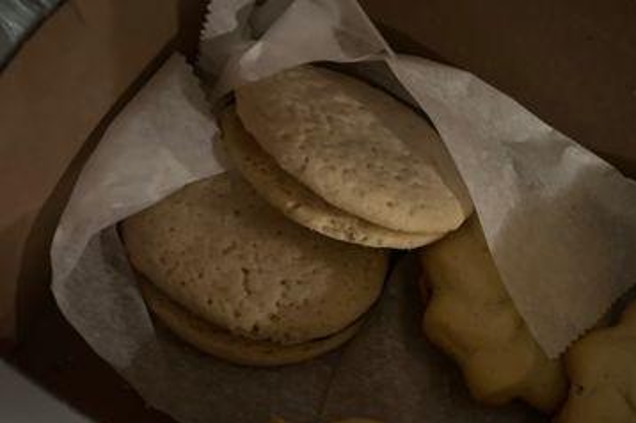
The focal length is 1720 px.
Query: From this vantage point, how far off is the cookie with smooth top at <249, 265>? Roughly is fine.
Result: Its depth is about 0.41 m.
